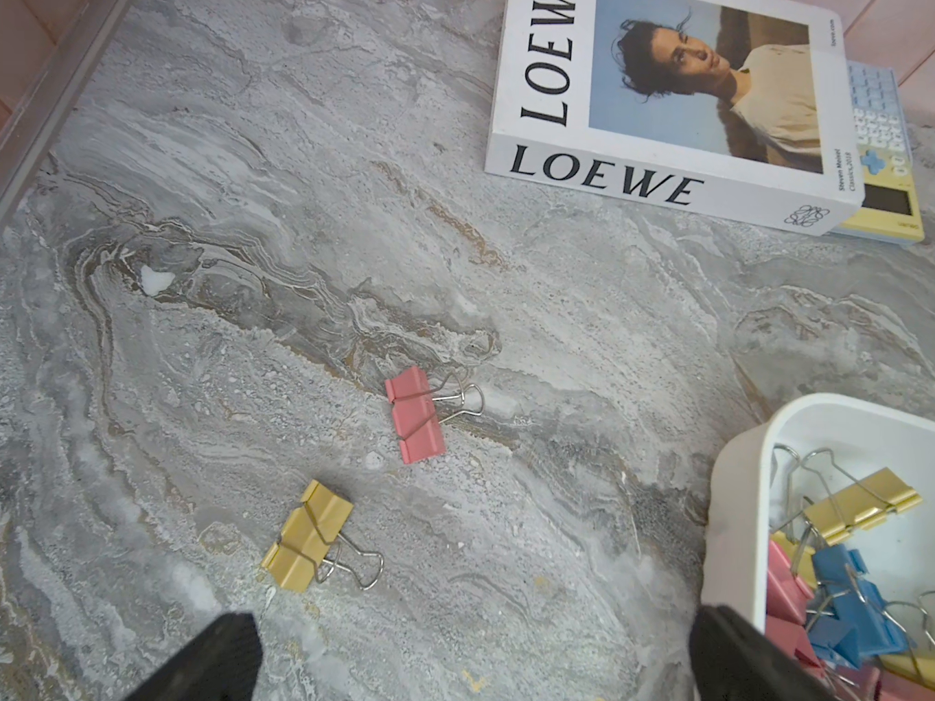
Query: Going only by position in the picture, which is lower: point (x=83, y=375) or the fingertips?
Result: The fingertips
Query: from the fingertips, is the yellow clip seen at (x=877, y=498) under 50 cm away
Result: Yep
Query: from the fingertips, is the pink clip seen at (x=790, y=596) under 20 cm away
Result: Nope
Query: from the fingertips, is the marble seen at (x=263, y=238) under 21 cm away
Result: Nope
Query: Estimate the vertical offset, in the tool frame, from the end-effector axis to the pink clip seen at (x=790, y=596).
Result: Down by 13.2 cm
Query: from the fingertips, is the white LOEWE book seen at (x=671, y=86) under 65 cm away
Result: Yep
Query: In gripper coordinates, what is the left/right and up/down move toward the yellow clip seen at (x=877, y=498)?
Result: Right by 22.5 cm, down by 9.1 cm
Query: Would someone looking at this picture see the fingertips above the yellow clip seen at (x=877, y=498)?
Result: Nope
